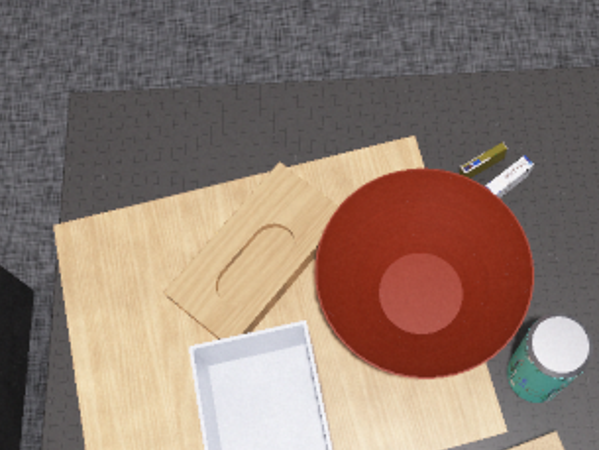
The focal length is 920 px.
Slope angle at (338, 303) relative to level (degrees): 57 degrees
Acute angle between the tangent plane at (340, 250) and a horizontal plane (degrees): 57 degrees
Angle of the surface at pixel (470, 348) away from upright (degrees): 34 degrees
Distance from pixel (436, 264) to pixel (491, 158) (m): 0.12 metres
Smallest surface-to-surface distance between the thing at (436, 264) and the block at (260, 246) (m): 0.04 metres
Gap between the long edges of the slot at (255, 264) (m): 0.04 metres
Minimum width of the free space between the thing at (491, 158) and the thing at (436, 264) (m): 0.05 metres
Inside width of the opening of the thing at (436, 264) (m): 0.19 metres
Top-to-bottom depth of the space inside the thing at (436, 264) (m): 0.08 metres
